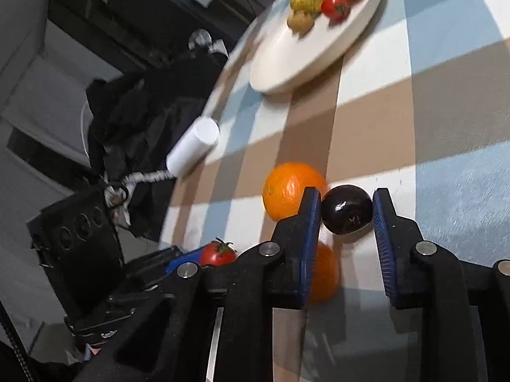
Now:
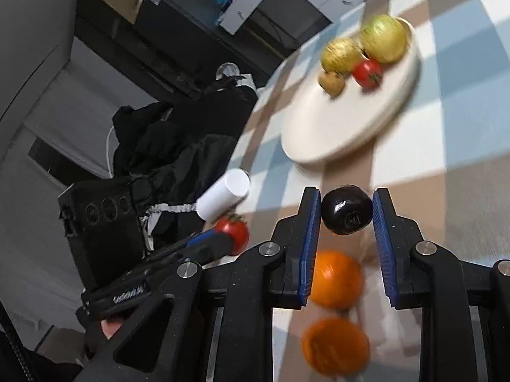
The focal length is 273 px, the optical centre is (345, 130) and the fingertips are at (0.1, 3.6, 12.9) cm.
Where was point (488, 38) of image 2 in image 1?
out of view
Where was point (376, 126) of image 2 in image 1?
[343, 48]
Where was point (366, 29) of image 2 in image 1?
out of view
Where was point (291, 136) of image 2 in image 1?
[258, 68]
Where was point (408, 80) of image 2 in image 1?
[375, 7]
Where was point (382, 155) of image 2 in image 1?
[349, 74]
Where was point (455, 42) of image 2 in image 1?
out of view
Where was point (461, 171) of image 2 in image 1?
[427, 74]
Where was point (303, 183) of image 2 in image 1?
[270, 120]
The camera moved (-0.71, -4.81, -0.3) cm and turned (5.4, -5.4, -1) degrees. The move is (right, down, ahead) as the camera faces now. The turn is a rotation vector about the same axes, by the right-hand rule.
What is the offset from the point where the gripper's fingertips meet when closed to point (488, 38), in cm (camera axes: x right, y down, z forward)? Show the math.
In image 1: out of view, so can't triangulate
Depth ≈ 21.6 cm
Right of the camera ≈ 13.2 cm
Down from the camera ≈ -8.5 cm
From the fingertips = (right, down, depth) - fingertips = (13.2, -8.5, 21.6) - (0.1, 3.6, 12.9) = (13.1, -12.1, 8.7) cm
Would the fingertips close on that exact spot? no
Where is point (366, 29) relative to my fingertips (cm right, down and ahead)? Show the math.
In image 1: out of view, so can't triangulate
Depth ≈ 28.4 cm
Right of the camera ≈ 2.3 cm
Down from the camera ≈ -11.1 cm
From the fingertips = (right, down, depth) - fingertips = (2.3, -11.1, 28.4) - (0.1, 3.6, 12.9) = (2.2, -14.7, 15.5) cm
Would the fingertips close on that exact spot? no
